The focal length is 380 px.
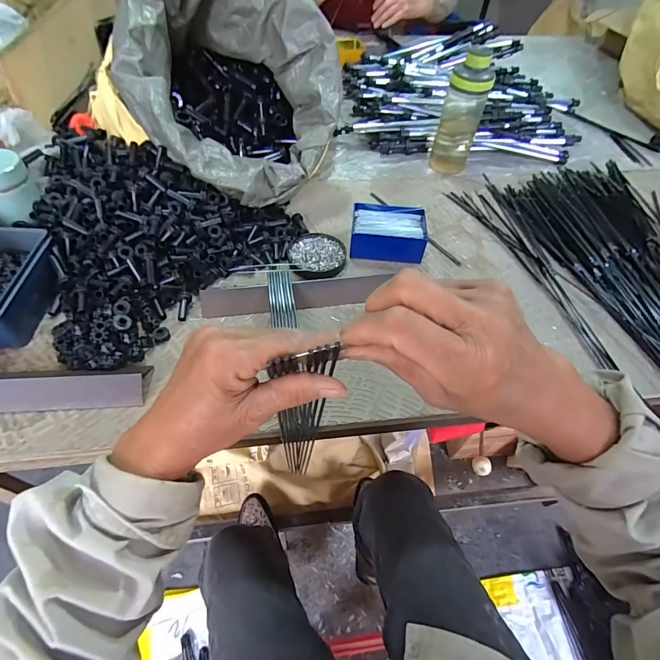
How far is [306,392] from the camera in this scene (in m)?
0.213

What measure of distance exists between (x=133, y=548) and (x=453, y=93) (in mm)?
781

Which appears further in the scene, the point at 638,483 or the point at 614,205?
the point at 614,205

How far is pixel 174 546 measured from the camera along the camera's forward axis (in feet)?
0.696

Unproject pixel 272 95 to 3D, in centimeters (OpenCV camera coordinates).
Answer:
(-10.2, -42.0, 68.6)

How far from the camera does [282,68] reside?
605mm

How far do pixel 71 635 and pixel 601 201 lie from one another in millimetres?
867

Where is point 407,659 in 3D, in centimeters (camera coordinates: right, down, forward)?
(9.4, 39.9, 46.4)

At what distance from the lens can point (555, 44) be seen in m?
1.291

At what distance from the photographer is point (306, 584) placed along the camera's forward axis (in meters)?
1.003

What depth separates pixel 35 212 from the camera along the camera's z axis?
530mm

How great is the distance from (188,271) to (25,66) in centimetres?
48.8

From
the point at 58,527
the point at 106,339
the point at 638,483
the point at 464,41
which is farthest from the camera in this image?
the point at 464,41

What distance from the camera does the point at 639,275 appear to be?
56.2 cm

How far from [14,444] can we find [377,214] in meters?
0.531

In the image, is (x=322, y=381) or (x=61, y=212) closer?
(x=322, y=381)

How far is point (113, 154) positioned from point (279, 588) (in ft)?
2.110

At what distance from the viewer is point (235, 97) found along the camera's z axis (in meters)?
0.662

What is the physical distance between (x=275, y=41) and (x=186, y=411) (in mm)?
623

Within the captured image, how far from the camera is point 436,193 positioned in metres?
0.710

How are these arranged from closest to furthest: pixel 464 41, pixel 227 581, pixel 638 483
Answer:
pixel 638 483 → pixel 227 581 → pixel 464 41

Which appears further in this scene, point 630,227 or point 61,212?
point 630,227

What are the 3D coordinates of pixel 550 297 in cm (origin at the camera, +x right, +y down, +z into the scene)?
(31.4, -4.6, 54.4)
